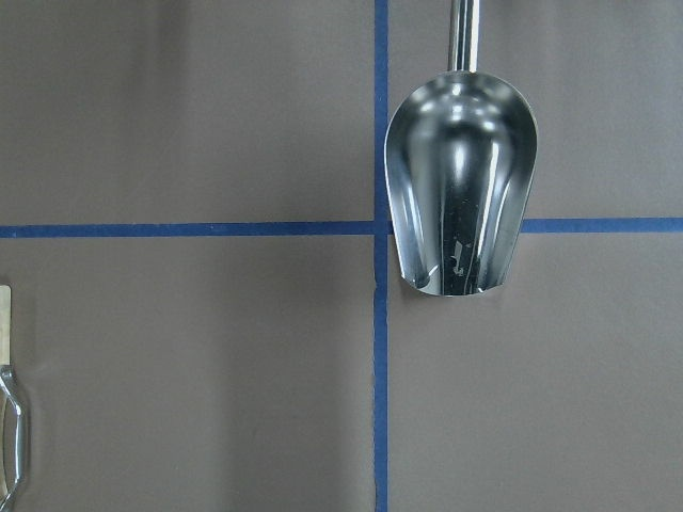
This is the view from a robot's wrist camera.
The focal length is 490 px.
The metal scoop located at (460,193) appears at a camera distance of 0.325 m.
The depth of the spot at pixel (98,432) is 0.376 m.
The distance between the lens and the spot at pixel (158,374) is 0.373 m.
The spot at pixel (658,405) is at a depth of 0.337 m.
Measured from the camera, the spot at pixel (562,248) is 0.347 m away.
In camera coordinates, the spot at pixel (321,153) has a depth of 0.367 m.
